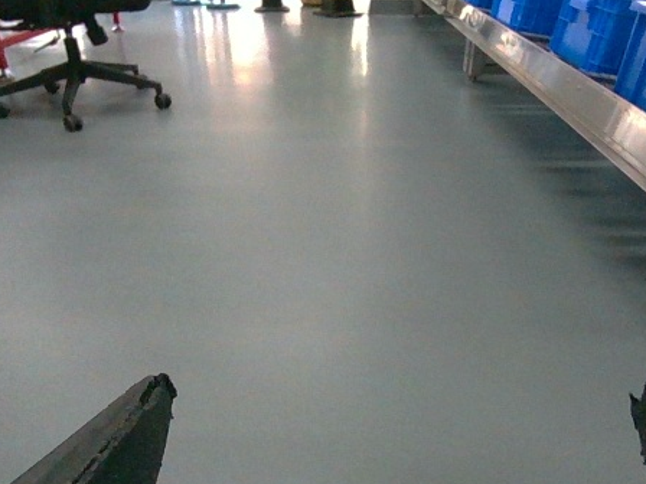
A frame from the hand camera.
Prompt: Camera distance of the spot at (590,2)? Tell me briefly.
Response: It's roughly 1.3 m from the lens.

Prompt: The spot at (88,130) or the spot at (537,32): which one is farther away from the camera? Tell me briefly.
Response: It would be the spot at (88,130).

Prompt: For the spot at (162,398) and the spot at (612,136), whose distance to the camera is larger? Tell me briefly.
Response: I think the spot at (612,136).

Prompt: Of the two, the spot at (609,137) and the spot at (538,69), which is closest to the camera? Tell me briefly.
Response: Should be the spot at (609,137).

